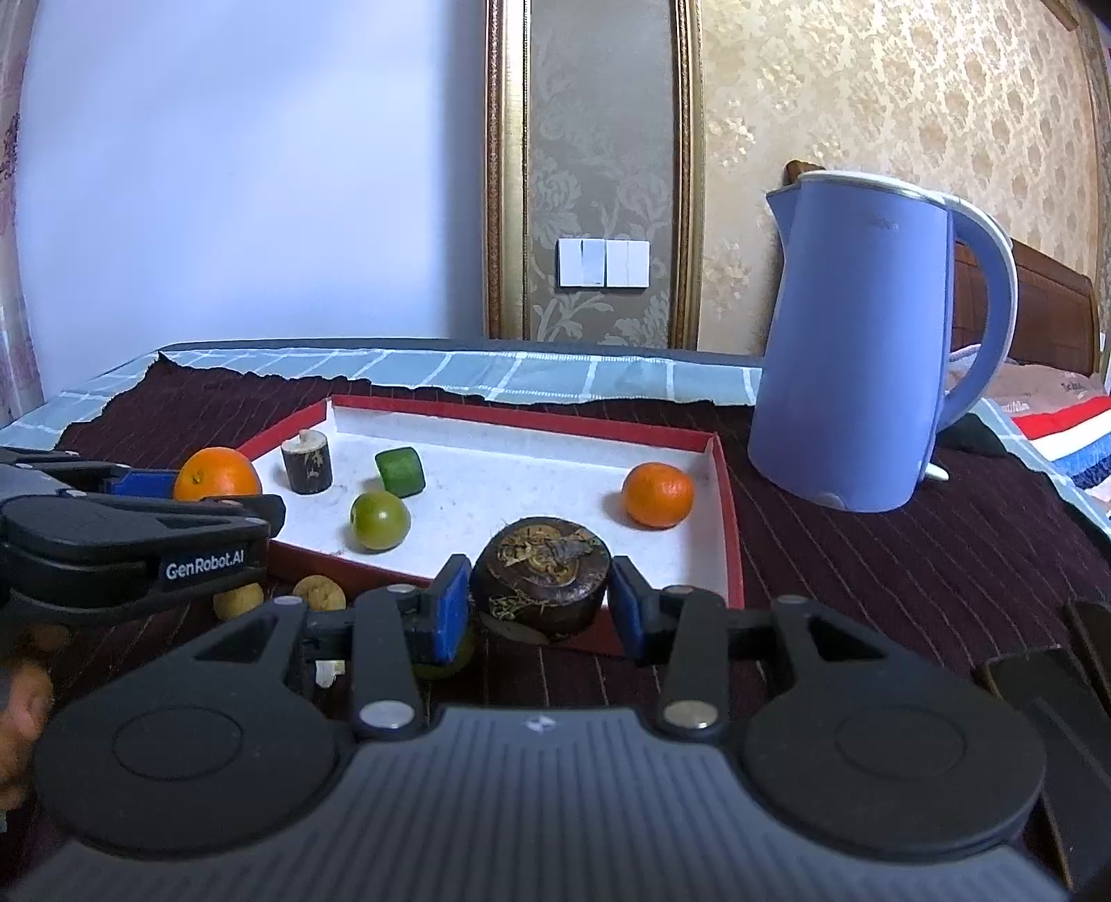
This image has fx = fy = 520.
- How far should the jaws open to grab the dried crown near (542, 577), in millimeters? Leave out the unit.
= 35
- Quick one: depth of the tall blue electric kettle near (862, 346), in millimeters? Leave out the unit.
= 290
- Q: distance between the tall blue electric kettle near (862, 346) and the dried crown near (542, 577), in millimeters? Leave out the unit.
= 282
